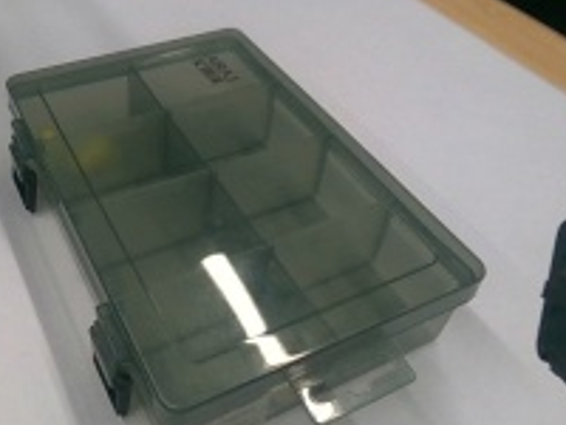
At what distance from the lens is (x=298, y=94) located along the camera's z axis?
312 mm

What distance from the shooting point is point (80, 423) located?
22.1 centimetres

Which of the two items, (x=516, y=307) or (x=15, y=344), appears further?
(x=516, y=307)

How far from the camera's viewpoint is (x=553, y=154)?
0.379 meters

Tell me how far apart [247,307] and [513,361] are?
4.91 inches

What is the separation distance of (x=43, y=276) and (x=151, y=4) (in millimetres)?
265

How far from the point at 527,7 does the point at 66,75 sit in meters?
1.450

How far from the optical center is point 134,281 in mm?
214

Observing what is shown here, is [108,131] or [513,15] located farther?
[513,15]

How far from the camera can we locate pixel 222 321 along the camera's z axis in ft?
0.689

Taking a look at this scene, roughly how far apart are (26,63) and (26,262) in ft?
0.563

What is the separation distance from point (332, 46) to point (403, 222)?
0.210 m

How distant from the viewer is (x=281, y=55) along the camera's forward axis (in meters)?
0.422

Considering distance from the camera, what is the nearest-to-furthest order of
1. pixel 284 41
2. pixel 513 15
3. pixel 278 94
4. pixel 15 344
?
pixel 15 344 → pixel 278 94 → pixel 284 41 → pixel 513 15

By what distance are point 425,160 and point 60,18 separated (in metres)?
0.272

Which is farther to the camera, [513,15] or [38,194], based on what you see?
[513,15]

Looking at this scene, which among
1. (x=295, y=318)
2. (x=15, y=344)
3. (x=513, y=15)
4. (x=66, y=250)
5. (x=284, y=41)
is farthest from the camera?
(x=513, y=15)

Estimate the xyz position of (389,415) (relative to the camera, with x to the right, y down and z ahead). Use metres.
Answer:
(0.040, 0.078, 0.245)

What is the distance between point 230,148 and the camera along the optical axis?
30.0 cm

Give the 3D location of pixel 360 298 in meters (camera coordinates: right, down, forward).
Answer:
(0.027, 0.031, 0.227)

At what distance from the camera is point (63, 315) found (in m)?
0.252

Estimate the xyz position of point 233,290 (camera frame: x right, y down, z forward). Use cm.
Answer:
(-1.8, 2.8, 22.1)

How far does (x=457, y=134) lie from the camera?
381mm
